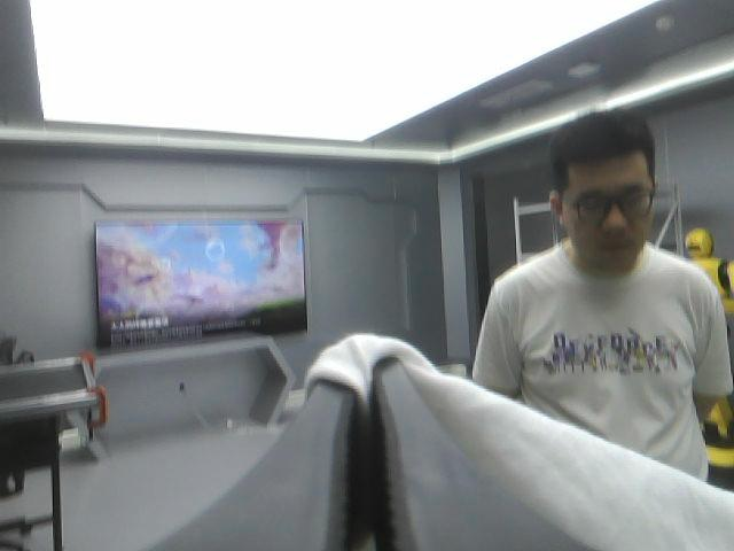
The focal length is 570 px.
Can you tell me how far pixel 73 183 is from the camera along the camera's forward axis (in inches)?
134.99

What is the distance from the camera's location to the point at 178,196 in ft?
11.987

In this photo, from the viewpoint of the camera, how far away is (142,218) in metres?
3.566

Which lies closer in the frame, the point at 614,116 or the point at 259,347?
the point at 614,116

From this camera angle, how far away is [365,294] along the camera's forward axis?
4182 mm

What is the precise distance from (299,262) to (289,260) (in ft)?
0.253

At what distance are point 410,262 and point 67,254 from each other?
7.634 feet

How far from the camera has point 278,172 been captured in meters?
3.928

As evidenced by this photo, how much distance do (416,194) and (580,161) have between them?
11.660 feet

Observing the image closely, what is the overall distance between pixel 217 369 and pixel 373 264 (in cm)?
132.0

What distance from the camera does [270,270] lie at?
152.82 inches

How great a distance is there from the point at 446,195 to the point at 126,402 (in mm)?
2681

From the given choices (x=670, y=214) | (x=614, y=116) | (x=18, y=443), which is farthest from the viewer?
(x=670, y=214)

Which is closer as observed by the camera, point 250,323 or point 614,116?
point 614,116

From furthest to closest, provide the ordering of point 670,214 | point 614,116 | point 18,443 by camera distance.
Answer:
point 670,214, point 18,443, point 614,116

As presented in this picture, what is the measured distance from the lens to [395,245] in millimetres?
4292

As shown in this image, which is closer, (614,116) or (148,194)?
(614,116)

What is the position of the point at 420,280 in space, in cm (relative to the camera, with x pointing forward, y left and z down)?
(438.2, -44.9, 26.0)

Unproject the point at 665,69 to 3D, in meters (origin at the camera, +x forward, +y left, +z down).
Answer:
(3.029, -1.603, -0.940)

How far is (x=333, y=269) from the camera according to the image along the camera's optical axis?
13.367 feet

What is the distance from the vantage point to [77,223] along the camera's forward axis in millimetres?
3496

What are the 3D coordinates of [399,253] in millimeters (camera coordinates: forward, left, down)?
(4306, -284, 45)

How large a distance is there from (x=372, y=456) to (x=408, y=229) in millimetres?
4258
